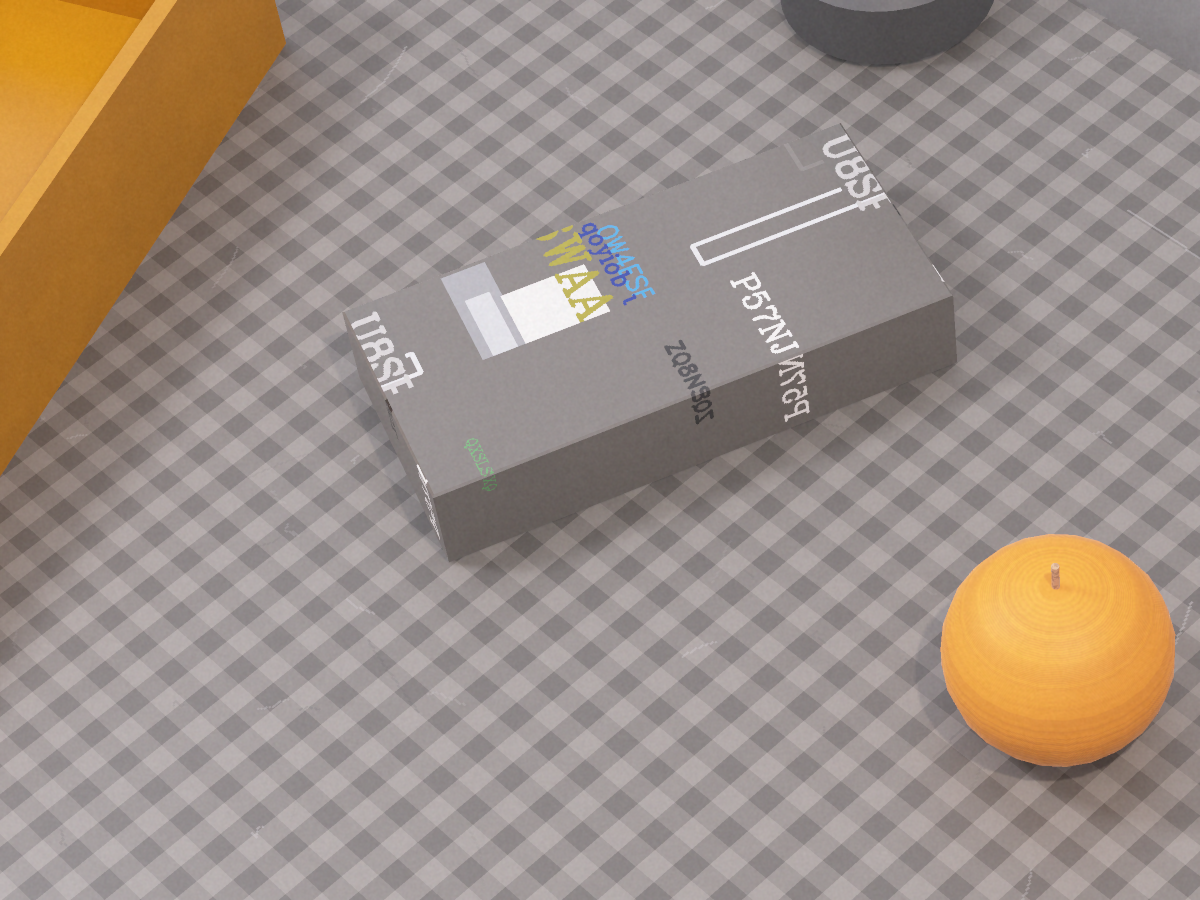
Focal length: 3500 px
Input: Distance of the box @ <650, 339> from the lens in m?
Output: 1.183 m
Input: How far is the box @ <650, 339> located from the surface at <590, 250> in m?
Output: 0.047 m
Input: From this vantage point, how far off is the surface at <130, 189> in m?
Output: 1.263 m
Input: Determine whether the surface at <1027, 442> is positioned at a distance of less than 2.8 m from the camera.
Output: yes
